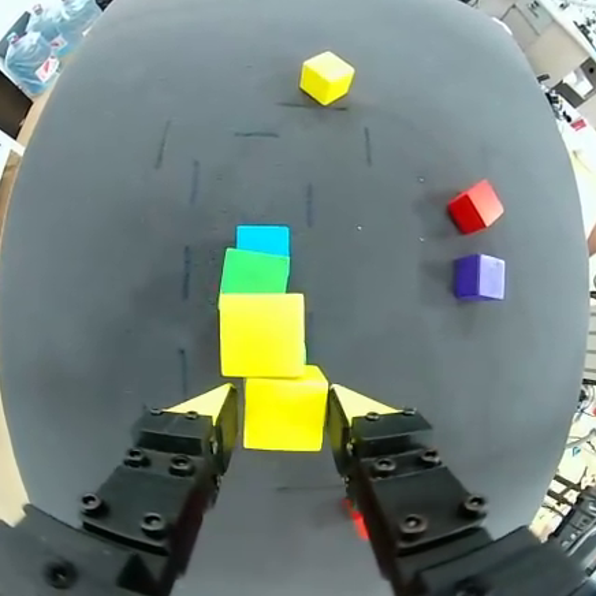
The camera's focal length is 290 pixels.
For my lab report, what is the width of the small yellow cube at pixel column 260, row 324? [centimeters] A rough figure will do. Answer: 3 cm
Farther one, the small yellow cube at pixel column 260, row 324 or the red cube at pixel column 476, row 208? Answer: The more distant is the red cube.
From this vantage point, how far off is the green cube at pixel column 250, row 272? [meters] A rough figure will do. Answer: Depth: 0.13 m.
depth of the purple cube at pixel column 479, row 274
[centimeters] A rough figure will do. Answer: It's about 17 cm away.
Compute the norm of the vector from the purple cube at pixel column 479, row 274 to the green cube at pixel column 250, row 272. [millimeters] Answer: Somewhere around 157 mm.
